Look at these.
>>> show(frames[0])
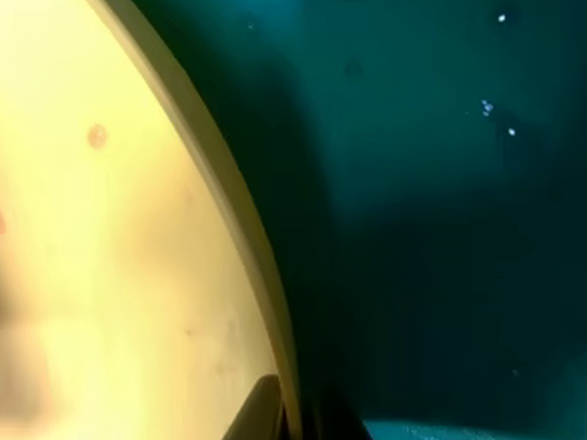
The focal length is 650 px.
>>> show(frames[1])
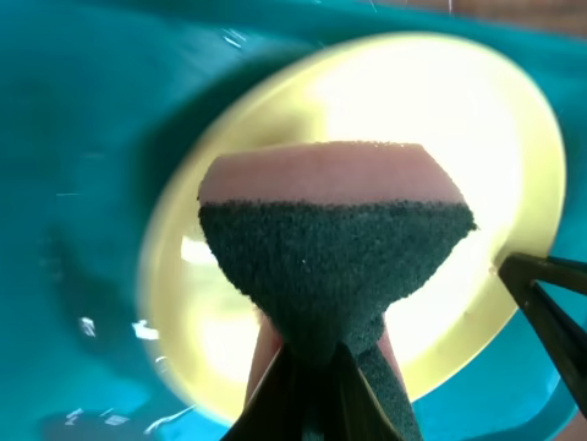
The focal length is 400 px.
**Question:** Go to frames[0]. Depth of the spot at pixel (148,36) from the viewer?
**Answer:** Roughly 8.9 centimeters.

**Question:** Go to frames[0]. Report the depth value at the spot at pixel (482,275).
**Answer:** The camera is 8.5 centimeters from the spot at pixel (482,275).

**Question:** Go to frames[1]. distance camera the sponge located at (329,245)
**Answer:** It's 7.1 centimeters away.

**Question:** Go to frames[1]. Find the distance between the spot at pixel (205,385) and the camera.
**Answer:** Approximately 19.1 centimeters.

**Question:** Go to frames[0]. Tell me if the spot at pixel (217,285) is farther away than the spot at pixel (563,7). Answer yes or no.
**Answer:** Yes

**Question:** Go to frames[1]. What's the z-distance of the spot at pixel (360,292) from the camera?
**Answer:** 7.4 centimeters.

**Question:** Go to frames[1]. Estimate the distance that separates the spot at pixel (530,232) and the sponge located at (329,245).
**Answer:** Best guess: 17.1 centimeters.

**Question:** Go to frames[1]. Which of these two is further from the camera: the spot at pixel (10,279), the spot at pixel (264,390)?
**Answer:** The spot at pixel (10,279), by depth.

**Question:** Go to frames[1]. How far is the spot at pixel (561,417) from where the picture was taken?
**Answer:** 31.4 centimeters.

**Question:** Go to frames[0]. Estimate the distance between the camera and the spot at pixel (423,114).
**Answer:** The camera is 8.0 centimeters from the spot at pixel (423,114).

